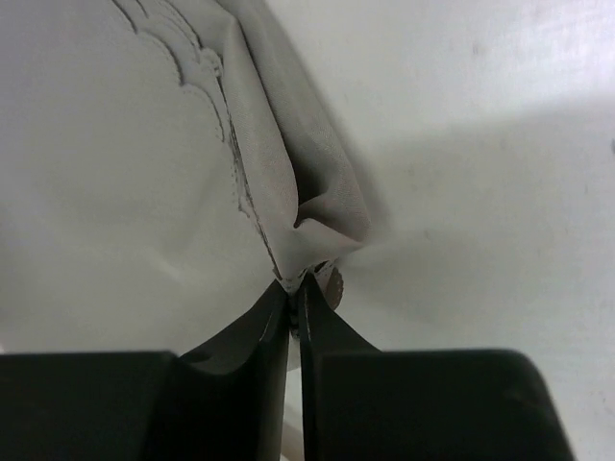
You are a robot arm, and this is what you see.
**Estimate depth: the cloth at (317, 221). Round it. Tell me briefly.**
Looks like 14 centimeters.

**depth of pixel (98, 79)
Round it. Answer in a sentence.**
I'd say 21 centimeters.

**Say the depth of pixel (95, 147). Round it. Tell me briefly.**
23 centimeters, roughly.

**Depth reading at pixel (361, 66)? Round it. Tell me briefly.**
Looks like 13 centimeters.

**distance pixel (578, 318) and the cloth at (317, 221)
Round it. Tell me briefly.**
Just about 9 centimeters.

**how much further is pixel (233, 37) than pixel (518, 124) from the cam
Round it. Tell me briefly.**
4 centimeters, approximately.

